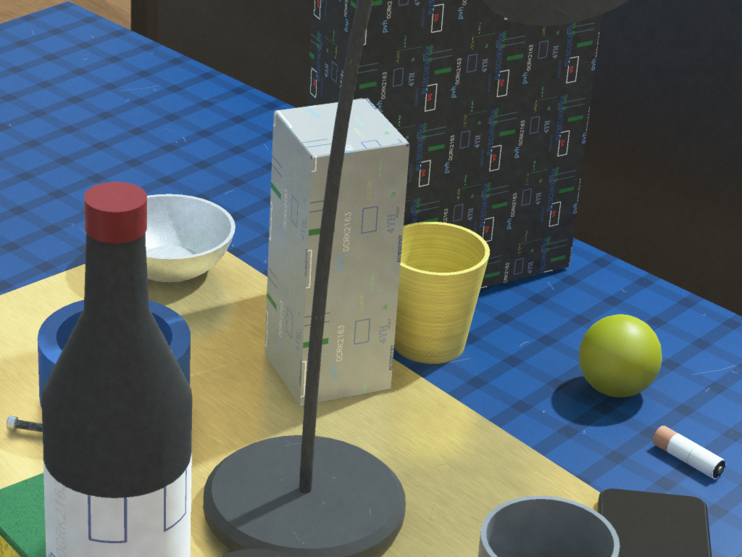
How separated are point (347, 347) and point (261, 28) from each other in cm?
65.9

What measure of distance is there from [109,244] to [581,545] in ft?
1.093

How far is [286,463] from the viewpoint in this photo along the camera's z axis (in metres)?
1.254

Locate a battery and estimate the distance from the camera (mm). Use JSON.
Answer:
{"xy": [689, 452], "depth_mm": 1304}

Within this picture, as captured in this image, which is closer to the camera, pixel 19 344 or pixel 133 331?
pixel 133 331

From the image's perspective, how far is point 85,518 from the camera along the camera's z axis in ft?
3.305

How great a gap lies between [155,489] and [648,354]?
1.491 feet

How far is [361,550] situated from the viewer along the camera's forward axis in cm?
119.1

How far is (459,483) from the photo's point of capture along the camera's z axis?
1.276 metres

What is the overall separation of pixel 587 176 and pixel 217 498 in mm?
600

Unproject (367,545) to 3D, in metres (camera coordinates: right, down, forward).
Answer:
(-0.002, 0.159, 1.194)

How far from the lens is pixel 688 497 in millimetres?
1264

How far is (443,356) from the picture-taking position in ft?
4.578

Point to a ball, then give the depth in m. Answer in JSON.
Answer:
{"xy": [620, 355], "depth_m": 1.340}

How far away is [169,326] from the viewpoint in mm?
1327

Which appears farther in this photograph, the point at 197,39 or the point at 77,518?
the point at 197,39

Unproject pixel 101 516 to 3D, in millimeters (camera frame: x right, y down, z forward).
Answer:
(-135, 119, 1004)

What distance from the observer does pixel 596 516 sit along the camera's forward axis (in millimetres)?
1092

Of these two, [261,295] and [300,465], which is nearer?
[300,465]
